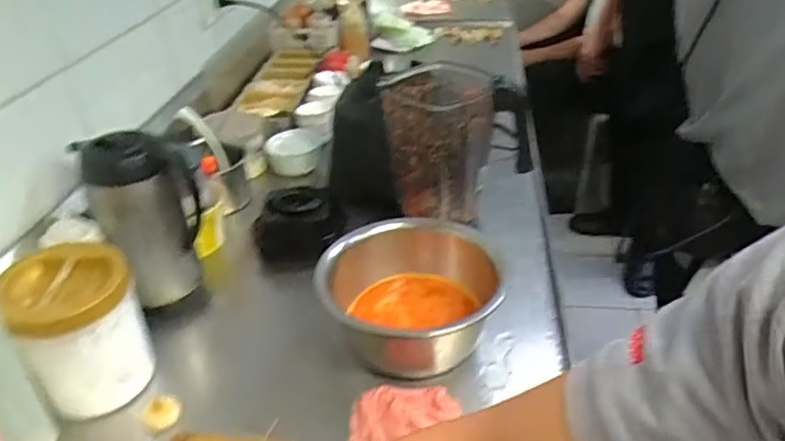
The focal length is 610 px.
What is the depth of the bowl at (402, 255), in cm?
79.0
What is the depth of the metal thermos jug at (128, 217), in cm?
84.7
